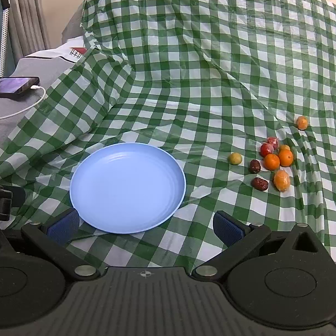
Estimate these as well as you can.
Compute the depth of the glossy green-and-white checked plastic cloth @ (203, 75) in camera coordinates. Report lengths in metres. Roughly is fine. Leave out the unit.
0.54
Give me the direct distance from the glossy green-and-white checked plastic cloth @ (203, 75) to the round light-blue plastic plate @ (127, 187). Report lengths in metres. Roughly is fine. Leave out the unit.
0.40
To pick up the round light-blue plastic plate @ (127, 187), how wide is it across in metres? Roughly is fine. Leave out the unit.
0.20
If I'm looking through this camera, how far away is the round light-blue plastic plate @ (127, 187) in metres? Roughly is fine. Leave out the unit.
0.36
